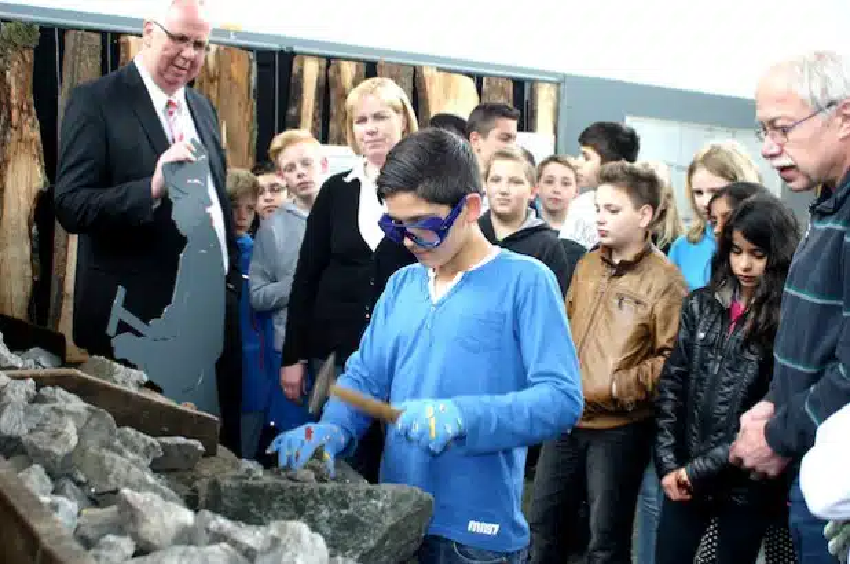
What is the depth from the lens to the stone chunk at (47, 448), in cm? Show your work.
Edges: (54, 416), (54, 473)
Actual size parallel to the image plane ≈ 11.0 cm
Apparent size = 473 − 416 = 57 px
Focal length ≈ 1060 px
Distance from the camera = focal length × actual size ÷ apparent size = 1060 × 11.0 ÷ 57 = 204.6 cm
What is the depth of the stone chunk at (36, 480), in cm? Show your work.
Edges: (26, 467), (48, 496)
Actual size parallel to the image plane ≈ 6.5 cm
Apparent size = √((48 − 26)² + (496 − 467)²) = 36 px
Distance from the camera = focal length × actual size ÷ apparent size = 1060 × 6.5 ÷ 36 = 191.4 cm
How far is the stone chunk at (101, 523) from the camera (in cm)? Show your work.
Edges: (74, 534), (119, 514)
Actual size parallel to the image plane ≈ 7.9 cm
Apparent size = √((119 − 74)² + (534 − 514)²) = 49 px
Distance from the camera = focal length × actual size ÷ apparent size = 1060 × 7.9 ÷ 49 = 170.9 cm
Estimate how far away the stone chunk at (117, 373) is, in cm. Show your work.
Edges: (81, 364), (145, 386)
Actual size parallel to the image plane ≈ 18.2 cm
Apparent size = √((145 − 81)² + (386 − 364)²) = 68 px
Distance from the camera = focal length × actual size ÷ apparent size = 1060 × 18.2 ÷ 68 = 283.7 cm
